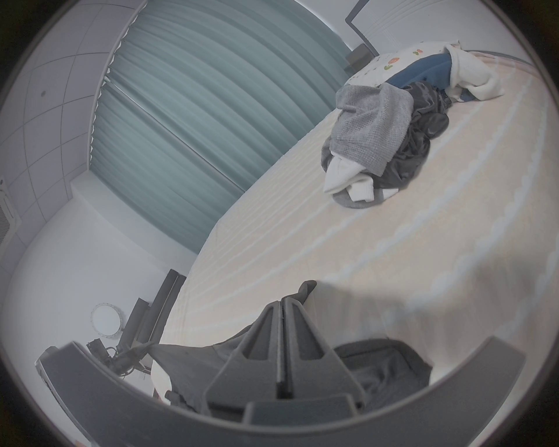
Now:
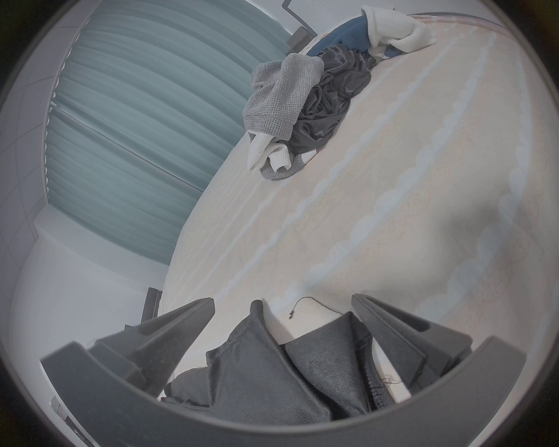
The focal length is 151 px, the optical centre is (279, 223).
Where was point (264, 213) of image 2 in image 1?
[335, 239]
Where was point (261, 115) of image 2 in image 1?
[360, 146]
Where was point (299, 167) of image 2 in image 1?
[378, 201]
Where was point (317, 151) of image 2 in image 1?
[399, 190]
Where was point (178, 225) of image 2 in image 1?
[212, 218]
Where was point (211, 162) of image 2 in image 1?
[257, 164]
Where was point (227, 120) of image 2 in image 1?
[279, 126]
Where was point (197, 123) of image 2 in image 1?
[250, 124]
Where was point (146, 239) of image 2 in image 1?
[179, 224]
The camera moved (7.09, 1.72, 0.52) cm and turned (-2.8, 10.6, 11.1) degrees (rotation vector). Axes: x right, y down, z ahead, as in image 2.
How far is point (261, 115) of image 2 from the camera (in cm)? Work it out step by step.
Same point in image 1: (360, 146)
Lens distortion: too large to triangulate
Estimated depth ≈ 16.6 cm
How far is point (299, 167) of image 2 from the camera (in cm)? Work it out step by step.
Same point in image 1: (378, 201)
Lens distortion: too large to triangulate
Estimated depth ≈ 21.8 cm
